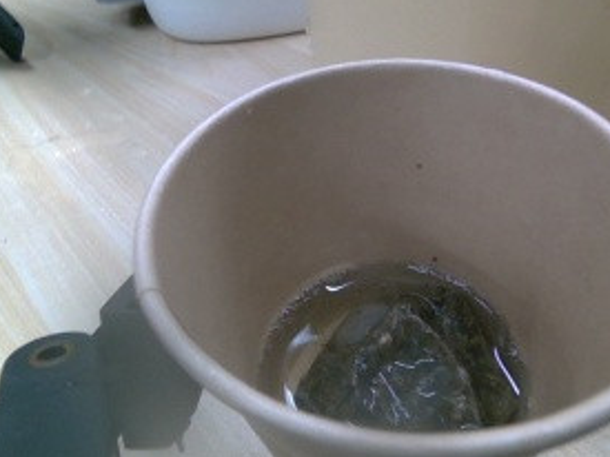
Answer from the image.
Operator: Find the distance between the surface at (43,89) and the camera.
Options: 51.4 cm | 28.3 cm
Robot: 28.3 cm
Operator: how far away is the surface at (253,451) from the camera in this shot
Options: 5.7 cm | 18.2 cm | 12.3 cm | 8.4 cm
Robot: 12.3 cm
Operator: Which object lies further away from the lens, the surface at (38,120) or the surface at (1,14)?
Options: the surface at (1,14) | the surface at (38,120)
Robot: the surface at (1,14)
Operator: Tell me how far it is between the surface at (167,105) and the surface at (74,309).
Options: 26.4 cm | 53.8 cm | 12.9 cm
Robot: 12.9 cm
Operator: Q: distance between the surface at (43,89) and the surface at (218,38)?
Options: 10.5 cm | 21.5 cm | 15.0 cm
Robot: 10.5 cm
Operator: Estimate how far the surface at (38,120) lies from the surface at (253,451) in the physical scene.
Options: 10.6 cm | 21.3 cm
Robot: 21.3 cm
